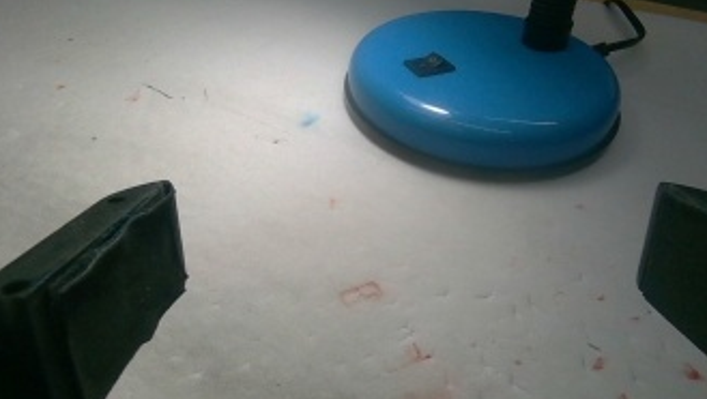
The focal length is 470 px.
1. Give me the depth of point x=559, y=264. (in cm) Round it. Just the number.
17
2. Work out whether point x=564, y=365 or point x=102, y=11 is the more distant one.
point x=102, y=11
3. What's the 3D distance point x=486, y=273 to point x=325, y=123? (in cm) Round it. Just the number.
11
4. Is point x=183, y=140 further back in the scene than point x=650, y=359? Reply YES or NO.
YES
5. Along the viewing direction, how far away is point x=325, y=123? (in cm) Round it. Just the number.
23
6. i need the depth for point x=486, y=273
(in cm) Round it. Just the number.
17
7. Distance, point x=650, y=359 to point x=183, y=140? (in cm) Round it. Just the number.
20
